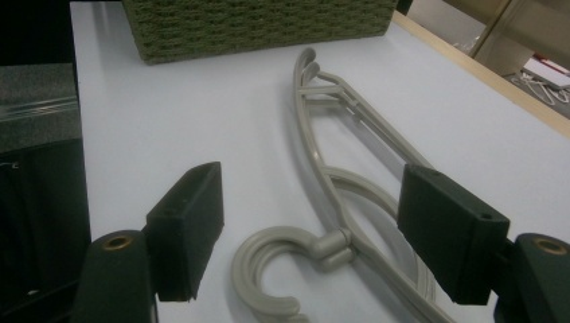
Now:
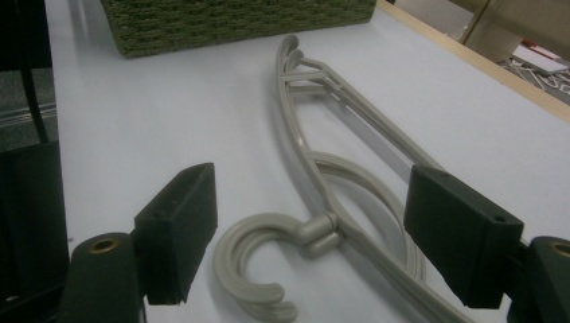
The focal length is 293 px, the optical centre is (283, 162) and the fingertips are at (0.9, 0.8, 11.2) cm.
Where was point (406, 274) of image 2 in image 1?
[414, 290]
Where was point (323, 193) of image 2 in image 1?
[337, 208]
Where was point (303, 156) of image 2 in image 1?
[318, 171]
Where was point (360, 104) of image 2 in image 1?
[374, 119]
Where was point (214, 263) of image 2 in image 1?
[232, 273]
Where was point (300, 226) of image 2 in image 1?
[315, 241]
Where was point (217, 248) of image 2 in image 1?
[234, 258]
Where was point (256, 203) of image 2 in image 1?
[272, 215]
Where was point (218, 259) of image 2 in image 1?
[236, 269]
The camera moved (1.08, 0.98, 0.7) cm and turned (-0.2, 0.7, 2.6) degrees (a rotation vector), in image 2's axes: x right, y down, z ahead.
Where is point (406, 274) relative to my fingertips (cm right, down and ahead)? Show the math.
In image 1: (414, 290)
Lens distortion: small
Corrected for the turn = (414, 290) rotated by (0.2, -0.7, -2.6) degrees = (415, 282)
Disparity in x = 415 - 406 = 9 px, too small to triangulate
Depth ≈ 17.7 cm
Right of the camera = (x - centre x) * depth / focal length = (406 - 283) * 17.7 / 293 = 7.4 cm
Down from the camera = (y - centre y) * depth / focal length = (274 - 162) * 17.7 / 293 = 6.8 cm
Offset = (right, down, depth) - fingertips = (7.4, 6.8, 17.7) - (0.9, 0.8, 11.2) = (6.5, 6.0, 6.5) cm
Between the fingers? no
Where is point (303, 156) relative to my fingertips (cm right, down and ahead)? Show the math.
In image 1: (318, 171)
Lens distortion: small
Corrected for the turn = (318, 171) rotated by (0.2, -0.7, -2.6) degrees = (315, 168)
Disparity in x = 315 - 303 = 12 px
Pixels from centre = 315 - 283 = 32 px
Depth = (focal length * move right - pixels from centre * move ahead) / disparity = (293 * 1.08 - 32 * 0.7) / 12 = (316.44 - 22.4) / 12 = 294.04 / 12 = 24.5 cm
Right of the camera = (x - centre x) * depth / focal length = (303 - 283) * 24.5 / 293 = 1.7 cm
Down from the camera = (y - centre y) * depth / focal length = (156 - 162) * 24.5 / 293 = -0.5 cm
Offset = (right, down, depth) - fingertips = (1.7, -0.5, 24.5) - (0.9, 0.8, 11.2) = (0.8, -1.3, 13.3) cm
Between the fingers? no
